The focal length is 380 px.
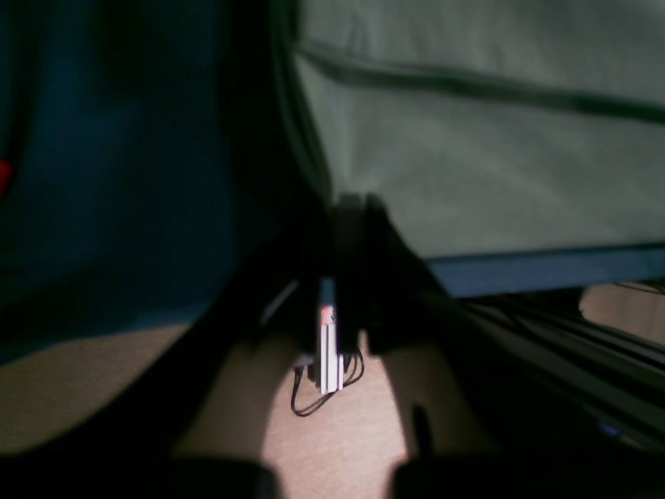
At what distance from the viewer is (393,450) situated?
1.132m

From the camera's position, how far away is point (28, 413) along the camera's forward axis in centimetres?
75.3

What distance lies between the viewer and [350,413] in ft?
3.433

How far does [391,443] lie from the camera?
112.4cm

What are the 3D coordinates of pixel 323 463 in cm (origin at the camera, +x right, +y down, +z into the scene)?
(-2.3, 59.9, 104.8)

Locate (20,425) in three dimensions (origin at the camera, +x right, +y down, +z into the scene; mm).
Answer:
(-618, 348, 750)

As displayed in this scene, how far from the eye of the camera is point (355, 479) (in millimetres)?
1102

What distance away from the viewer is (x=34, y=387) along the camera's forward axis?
2.460 feet

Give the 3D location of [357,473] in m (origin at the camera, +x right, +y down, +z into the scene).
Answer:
(0.076, 0.662, 1.100)

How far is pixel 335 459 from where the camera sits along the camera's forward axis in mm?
1059

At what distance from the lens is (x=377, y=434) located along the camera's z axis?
1096mm

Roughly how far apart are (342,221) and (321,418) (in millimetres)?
1027

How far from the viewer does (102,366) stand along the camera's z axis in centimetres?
78.4
